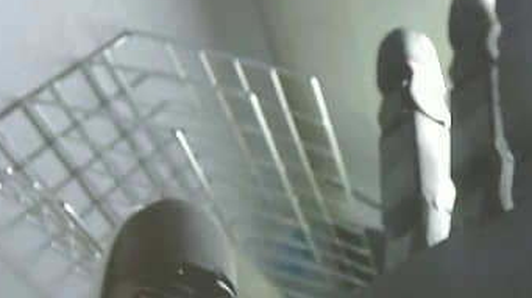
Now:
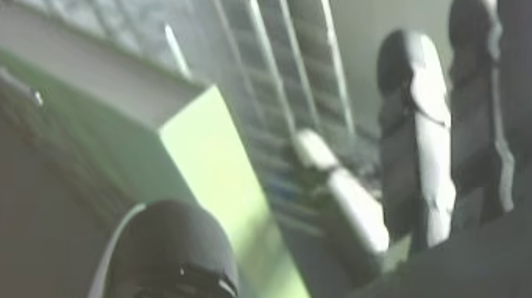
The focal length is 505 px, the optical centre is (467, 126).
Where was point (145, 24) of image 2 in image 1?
[156, 123]
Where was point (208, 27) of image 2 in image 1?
[213, 121]
